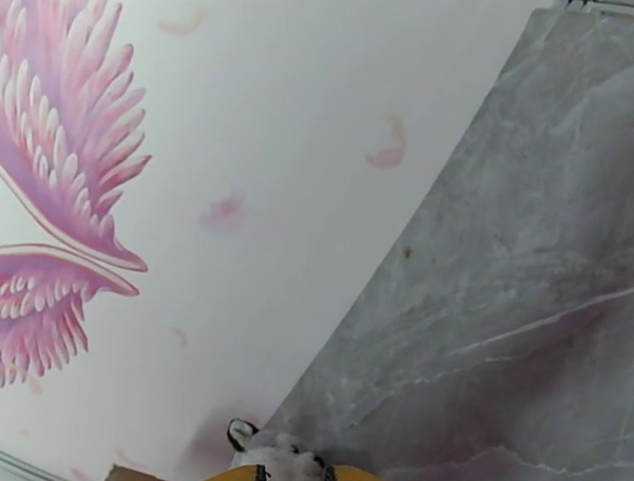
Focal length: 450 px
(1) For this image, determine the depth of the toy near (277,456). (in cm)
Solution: About 44.2 cm.
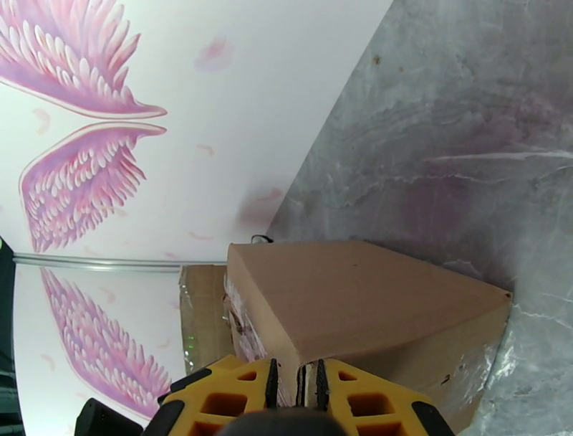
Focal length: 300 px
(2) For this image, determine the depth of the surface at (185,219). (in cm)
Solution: About 71.6 cm.
